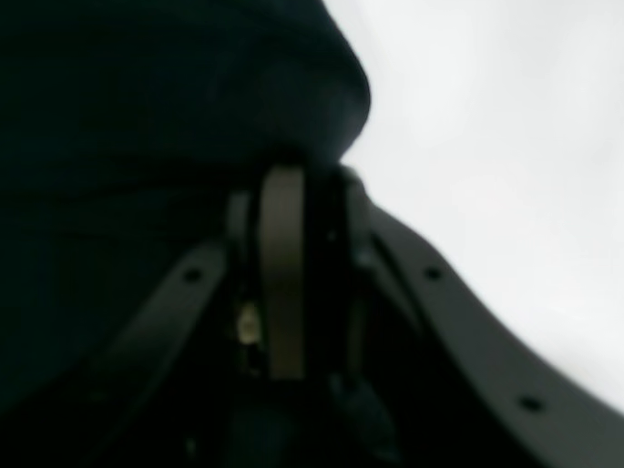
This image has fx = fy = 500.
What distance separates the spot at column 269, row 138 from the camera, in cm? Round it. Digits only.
12
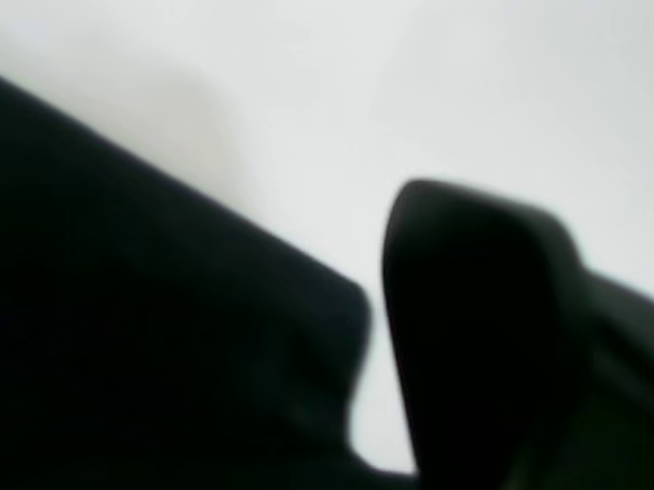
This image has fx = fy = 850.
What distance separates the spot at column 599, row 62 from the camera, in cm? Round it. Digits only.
18
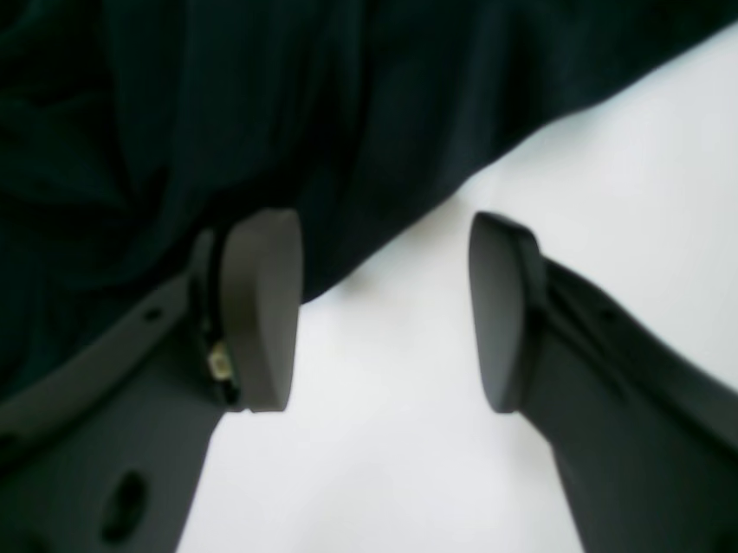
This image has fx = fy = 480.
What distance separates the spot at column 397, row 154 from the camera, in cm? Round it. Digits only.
15
